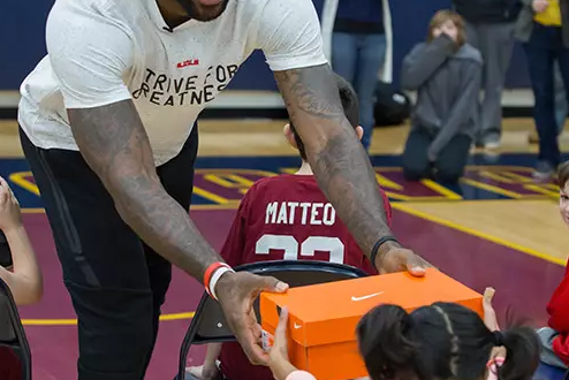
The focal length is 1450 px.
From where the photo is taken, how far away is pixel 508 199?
9503mm

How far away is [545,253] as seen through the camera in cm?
779

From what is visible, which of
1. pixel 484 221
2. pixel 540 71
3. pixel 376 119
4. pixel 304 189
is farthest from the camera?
pixel 376 119

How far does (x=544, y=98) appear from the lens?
33.9 feet

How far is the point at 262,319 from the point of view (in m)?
2.94

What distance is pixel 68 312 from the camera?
20.9 feet

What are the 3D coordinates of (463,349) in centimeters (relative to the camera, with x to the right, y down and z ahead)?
(32, 29, 262)

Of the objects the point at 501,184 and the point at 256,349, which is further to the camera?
the point at 501,184

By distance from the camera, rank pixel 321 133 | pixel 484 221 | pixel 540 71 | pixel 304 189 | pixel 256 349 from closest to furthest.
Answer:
pixel 256 349 → pixel 321 133 → pixel 304 189 → pixel 484 221 → pixel 540 71

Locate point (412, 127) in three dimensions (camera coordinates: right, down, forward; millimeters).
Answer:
(894, -437, 10043)

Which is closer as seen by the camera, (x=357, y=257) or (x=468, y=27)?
(x=357, y=257)

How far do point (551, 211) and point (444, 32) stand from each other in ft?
4.79

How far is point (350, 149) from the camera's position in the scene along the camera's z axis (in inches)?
136

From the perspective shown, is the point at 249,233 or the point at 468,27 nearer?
the point at 249,233

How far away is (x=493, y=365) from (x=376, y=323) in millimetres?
494

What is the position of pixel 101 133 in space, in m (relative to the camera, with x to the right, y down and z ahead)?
(-0.40, -0.13, 3.19)

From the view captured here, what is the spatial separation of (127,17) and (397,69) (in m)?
10.3

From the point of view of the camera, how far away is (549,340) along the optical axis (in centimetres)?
418

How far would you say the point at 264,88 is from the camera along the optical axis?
13.5 metres

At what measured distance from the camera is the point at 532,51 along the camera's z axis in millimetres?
10377

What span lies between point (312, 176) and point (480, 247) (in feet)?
12.7

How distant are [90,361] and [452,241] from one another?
4722mm

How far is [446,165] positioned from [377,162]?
1054 mm
